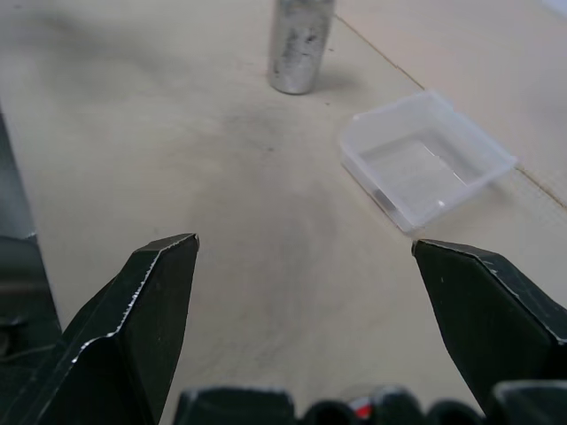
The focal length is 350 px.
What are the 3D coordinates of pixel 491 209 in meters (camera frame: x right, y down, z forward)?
(0.190, -0.002, 0.310)

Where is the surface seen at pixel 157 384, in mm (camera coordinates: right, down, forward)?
(-24, 35, 69)

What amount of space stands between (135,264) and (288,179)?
0.772 ft

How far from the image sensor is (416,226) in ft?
0.902

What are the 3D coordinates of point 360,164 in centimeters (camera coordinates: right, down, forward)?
(6.9, -4.0, 29.7)

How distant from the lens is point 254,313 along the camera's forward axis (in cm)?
23.1

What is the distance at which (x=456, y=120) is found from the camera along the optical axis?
357 millimetres

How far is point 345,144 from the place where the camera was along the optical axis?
1.020 feet

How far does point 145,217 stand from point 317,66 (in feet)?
0.735

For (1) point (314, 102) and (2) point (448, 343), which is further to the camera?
(1) point (314, 102)

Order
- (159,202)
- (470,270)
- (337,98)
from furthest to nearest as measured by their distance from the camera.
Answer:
(337,98) → (159,202) → (470,270)

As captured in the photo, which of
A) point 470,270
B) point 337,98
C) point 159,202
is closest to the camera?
point 470,270

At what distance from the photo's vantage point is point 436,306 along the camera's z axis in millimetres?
92

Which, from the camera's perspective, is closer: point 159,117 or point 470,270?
point 470,270

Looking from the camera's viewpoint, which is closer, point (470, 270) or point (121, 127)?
point (470, 270)

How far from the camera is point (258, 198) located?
0.938 feet

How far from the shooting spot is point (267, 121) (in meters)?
0.339

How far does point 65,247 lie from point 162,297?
20.7cm

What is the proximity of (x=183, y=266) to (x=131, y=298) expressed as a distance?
2.7cm

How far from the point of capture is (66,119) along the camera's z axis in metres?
0.308

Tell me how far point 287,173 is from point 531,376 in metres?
0.254

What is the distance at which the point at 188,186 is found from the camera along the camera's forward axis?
0.930 ft

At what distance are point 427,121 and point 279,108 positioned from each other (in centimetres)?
15.9
